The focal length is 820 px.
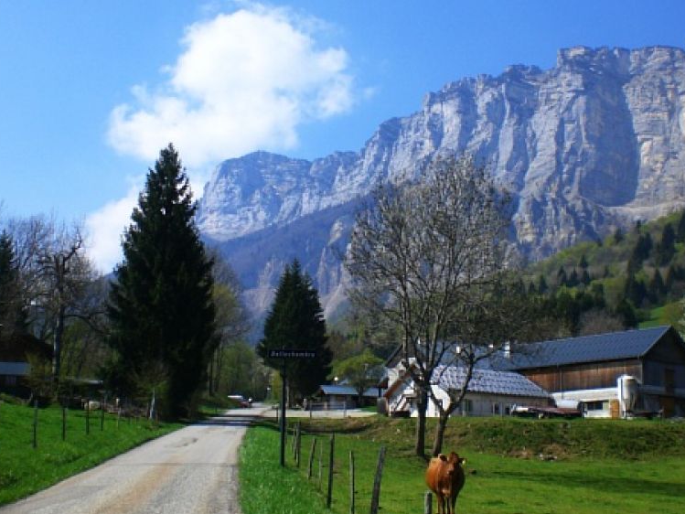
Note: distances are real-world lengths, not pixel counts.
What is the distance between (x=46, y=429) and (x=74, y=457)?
17.3 feet

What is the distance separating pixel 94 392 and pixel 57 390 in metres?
3.86

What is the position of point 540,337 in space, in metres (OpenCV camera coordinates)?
(8.68, 3.50, 35.49)

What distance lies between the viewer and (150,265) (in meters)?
50.7

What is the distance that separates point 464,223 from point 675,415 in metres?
38.6

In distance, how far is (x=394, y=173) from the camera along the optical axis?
38.3m

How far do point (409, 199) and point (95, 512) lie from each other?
23.3 meters

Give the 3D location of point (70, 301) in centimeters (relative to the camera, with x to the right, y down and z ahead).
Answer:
(-1809, 295, 5462)

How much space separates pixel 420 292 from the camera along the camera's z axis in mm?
36729

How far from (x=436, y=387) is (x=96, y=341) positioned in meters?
33.1

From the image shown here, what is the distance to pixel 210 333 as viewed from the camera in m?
52.3

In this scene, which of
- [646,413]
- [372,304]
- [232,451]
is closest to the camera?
[232,451]

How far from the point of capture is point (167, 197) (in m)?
52.4

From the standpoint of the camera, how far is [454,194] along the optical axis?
35737 millimetres

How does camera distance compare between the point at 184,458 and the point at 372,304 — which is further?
the point at 372,304

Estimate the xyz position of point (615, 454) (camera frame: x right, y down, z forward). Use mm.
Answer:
(14396, 10372, 42676)

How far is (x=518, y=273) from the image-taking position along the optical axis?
35006mm

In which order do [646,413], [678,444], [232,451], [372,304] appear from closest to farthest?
[232,451] → [372,304] → [678,444] → [646,413]

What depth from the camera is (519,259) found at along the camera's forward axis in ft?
118

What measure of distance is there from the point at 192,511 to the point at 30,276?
45939mm

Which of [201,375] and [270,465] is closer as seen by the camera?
[270,465]

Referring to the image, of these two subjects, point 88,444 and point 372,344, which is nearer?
point 88,444

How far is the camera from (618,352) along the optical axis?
64.6 meters
